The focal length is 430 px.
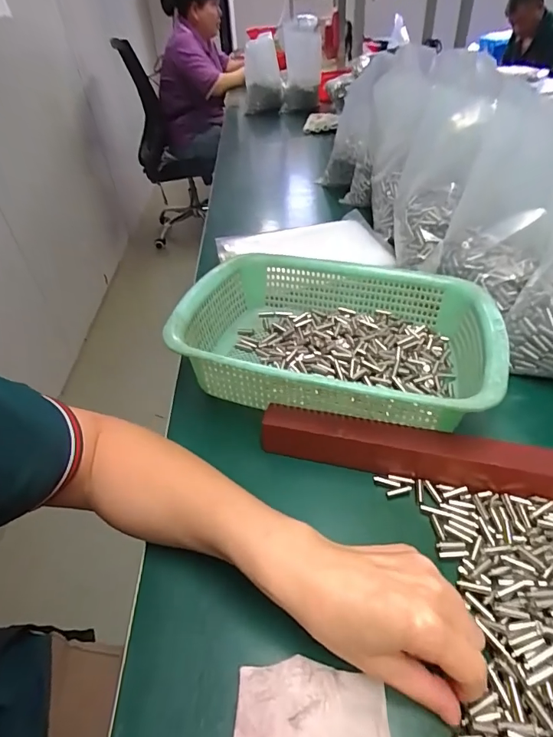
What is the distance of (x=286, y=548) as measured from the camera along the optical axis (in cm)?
25.6

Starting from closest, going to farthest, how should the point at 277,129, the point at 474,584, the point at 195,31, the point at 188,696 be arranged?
the point at 188,696
the point at 474,584
the point at 277,129
the point at 195,31

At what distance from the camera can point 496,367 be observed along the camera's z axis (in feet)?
1.121

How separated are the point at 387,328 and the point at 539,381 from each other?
0.163 meters

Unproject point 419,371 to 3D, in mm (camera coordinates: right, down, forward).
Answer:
(145, 3, 433)

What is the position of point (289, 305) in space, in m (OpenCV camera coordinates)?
(0.016, -0.080, 0.540)

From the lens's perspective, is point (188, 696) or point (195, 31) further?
point (195, 31)

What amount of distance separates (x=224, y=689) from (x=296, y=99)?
174.6 cm

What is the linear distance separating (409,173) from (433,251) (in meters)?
0.142

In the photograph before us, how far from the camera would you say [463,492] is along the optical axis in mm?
339

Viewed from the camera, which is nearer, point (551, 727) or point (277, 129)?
point (551, 727)

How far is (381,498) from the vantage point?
0.352 meters

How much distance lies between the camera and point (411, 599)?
0.222m

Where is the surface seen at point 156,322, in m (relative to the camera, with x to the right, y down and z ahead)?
(-0.582, -0.221, 2.073)

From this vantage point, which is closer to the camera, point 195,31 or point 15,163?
point 15,163

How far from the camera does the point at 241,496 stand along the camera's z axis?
29.6cm

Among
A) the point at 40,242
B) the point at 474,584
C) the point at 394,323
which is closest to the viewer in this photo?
the point at 474,584

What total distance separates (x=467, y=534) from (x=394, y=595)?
0.122m

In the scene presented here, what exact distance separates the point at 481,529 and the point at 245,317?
339mm

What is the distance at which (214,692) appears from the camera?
0.251 m

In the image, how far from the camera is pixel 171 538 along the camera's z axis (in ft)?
0.977

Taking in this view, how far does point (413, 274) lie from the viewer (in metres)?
0.484

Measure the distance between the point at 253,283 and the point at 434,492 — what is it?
31.7cm
